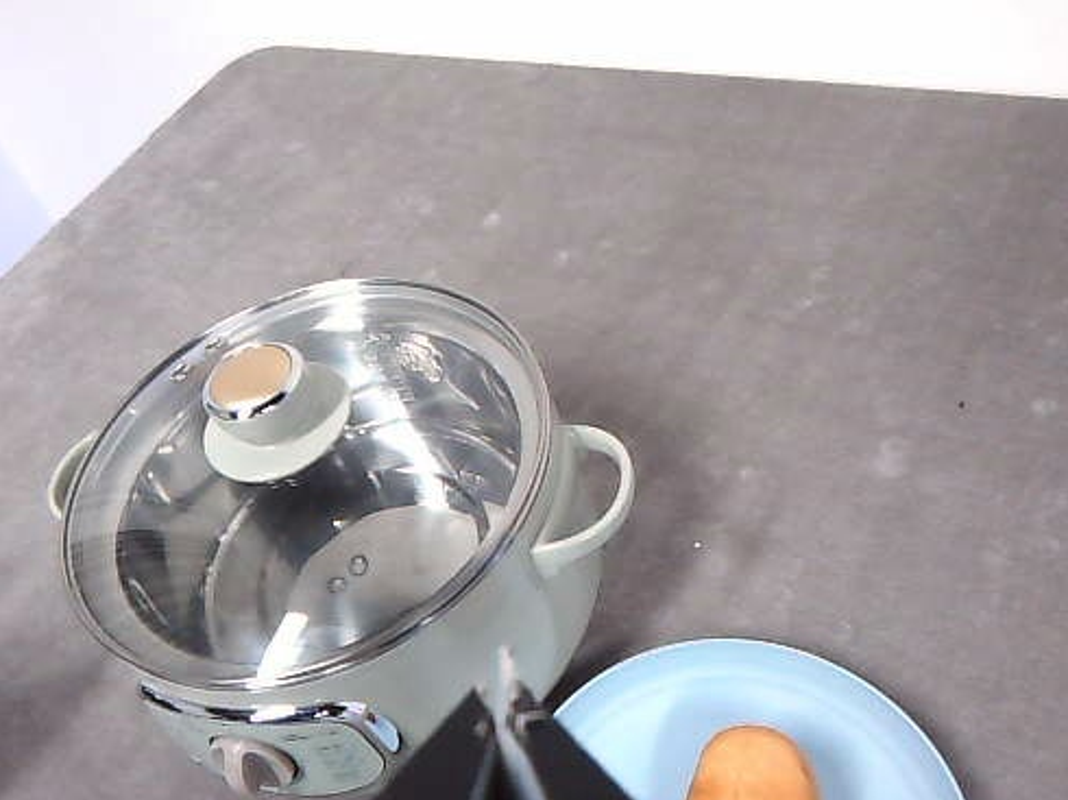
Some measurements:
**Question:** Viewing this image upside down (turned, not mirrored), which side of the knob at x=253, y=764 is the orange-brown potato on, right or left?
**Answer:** left

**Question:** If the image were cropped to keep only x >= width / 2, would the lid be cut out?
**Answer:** yes

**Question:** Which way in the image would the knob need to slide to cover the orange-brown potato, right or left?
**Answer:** right

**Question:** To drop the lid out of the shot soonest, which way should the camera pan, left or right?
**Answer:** right

